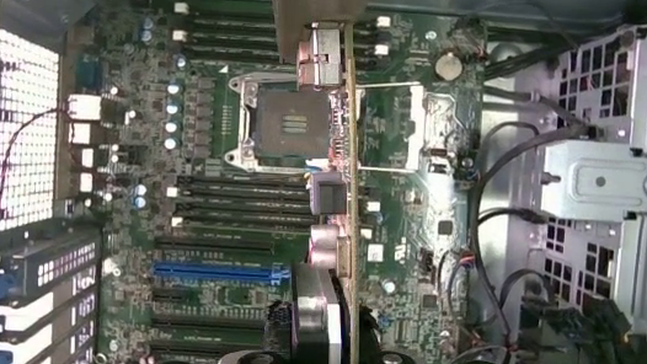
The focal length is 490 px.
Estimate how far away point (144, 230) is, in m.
0.370
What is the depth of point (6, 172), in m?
0.266
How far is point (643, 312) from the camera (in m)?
0.298
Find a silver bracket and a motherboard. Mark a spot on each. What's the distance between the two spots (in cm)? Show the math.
Silver bracket: at (598, 181), depth ≈ 29.2 cm
Motherboard: at (218, 146), depth ≈ 36.7 cm
Difference across the image ≈ 24.4 cm
Depth difference = 36.7 − 29.2 = 7.5 cm
Straight-line distance = √(difference across the image² + depth difference²) = √(24.4² + 7.5²) = 25.5 cm
